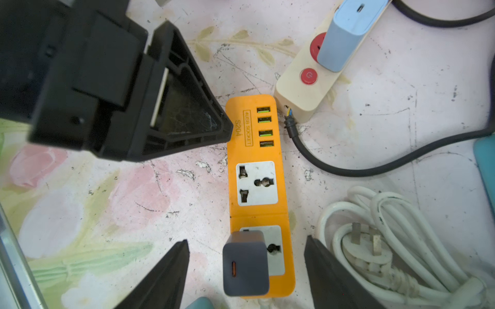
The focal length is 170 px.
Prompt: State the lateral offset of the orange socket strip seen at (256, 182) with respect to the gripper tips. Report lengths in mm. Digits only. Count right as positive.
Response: +9

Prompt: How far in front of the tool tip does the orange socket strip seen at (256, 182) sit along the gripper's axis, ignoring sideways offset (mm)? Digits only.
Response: 60

